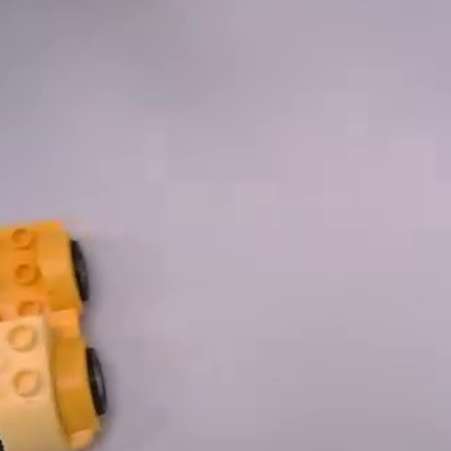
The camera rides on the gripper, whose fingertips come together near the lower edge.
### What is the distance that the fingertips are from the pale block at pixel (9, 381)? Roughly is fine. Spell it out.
Thirteen centimetres.

